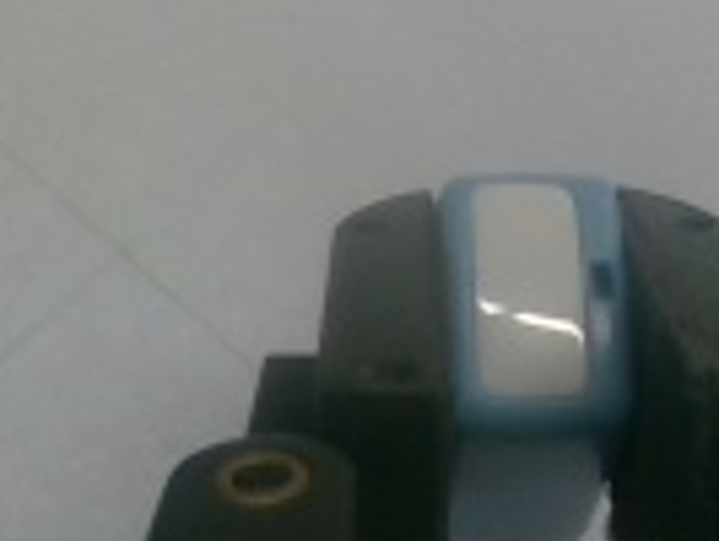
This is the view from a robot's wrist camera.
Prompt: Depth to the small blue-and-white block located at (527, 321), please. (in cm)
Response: 9.0 cm.

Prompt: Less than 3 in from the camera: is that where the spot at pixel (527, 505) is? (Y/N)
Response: N.

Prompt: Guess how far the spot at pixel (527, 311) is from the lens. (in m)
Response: 0.090 m.

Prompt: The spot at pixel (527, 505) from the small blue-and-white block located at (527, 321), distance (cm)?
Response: 1.6 cm.

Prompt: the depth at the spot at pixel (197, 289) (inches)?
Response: 6.2 in.

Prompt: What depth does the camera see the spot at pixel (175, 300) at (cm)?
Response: 15.7 cm.

